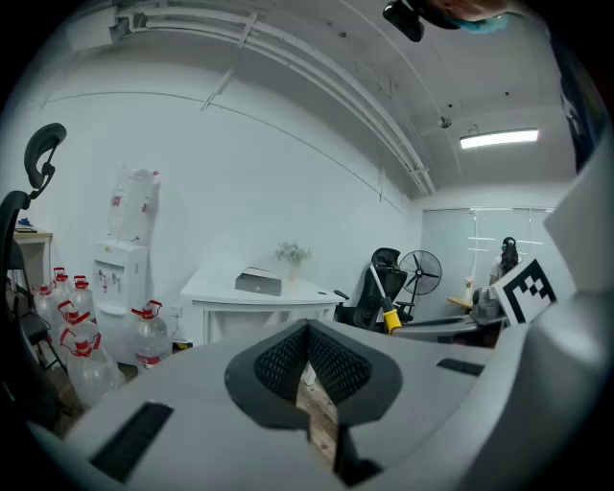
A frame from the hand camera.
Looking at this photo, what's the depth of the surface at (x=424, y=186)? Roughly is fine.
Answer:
Approximately 97 in.
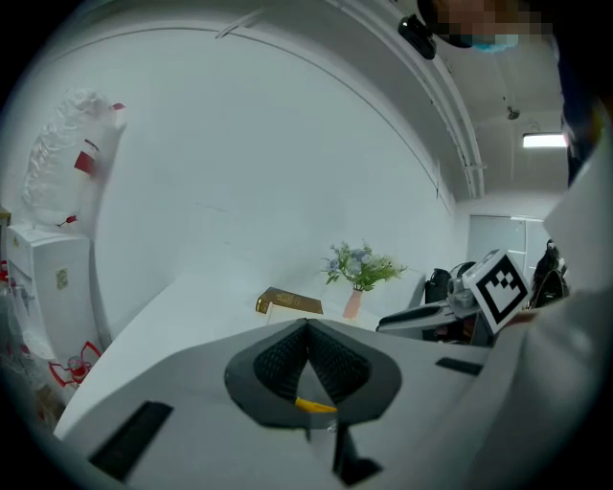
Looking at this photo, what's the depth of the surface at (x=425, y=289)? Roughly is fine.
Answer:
Approximately 55 in.
